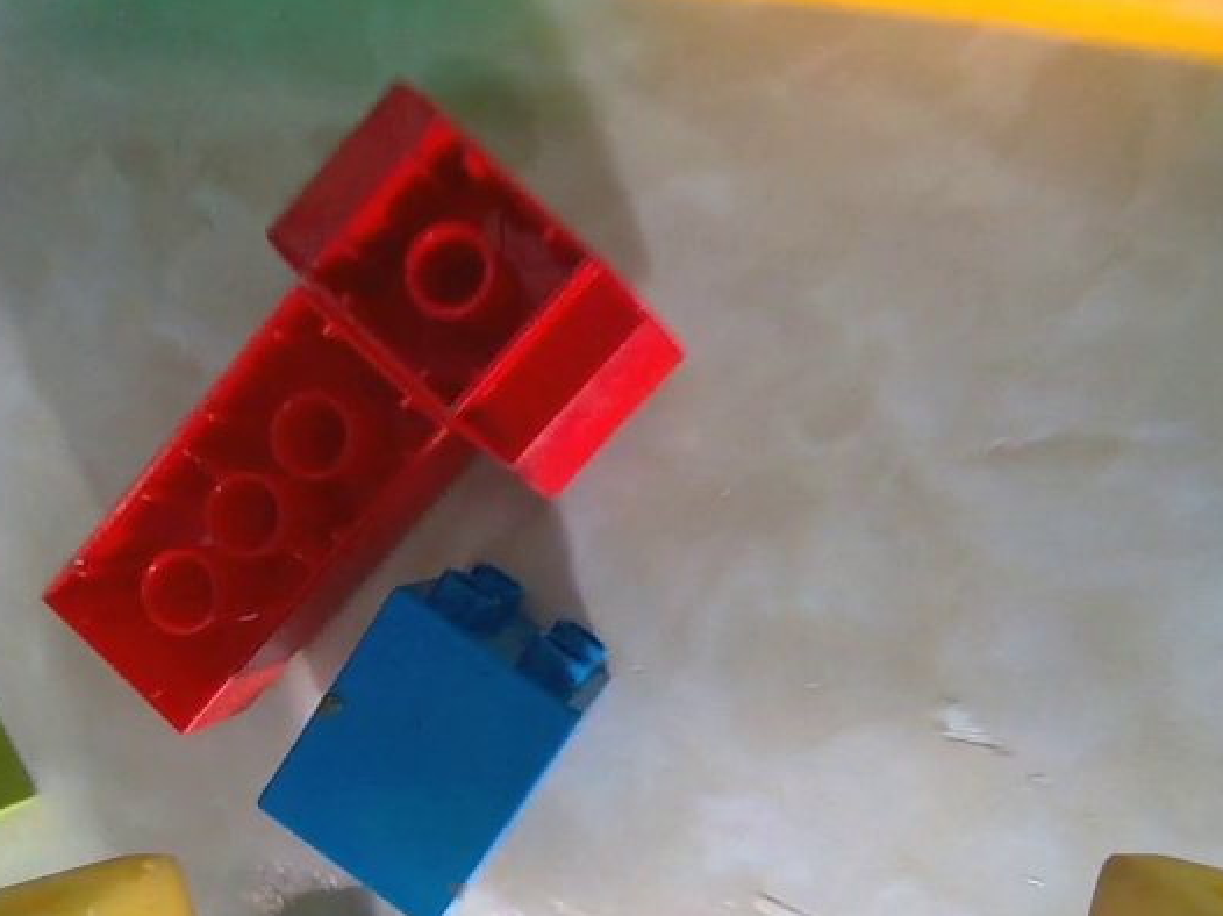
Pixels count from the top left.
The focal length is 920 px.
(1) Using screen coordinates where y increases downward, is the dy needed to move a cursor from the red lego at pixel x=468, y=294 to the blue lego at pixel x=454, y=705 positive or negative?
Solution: Positive
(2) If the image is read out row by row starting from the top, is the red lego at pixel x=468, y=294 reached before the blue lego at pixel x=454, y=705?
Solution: Yes
